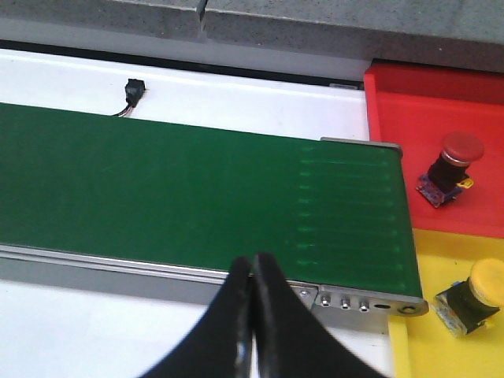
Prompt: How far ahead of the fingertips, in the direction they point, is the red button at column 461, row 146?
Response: It's 258 millimetres.

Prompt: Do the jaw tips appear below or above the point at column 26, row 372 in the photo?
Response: The jaw tips appear above the point at column 26, row 372 in the photo.

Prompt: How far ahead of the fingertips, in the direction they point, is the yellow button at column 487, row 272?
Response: It's 152 millimetres.

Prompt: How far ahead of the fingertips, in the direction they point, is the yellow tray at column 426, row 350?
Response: It's 158 millimetres.

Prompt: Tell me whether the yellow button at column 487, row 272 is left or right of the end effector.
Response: From what I can see, right.

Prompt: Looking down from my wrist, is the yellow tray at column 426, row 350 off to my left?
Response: no

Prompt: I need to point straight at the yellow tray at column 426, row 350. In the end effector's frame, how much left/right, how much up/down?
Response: The in-plane displacement from the gripper axis to the yellow tray at column 426, row 350 amounts to 143 millimetres right and 175 millimetres down.

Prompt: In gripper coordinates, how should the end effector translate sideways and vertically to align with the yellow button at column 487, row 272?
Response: The gripper should go 173 millimetres right and 96 millimetres down.

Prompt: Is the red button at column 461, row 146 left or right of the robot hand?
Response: I'm going with right.

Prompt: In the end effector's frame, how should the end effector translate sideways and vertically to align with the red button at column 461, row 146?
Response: The in-plane displacement from the gripper axis to the red button at column 461, row 146 amounts to 194 millimetres right and 28 millimetres down.

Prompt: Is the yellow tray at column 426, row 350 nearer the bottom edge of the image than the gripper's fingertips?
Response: Yes.

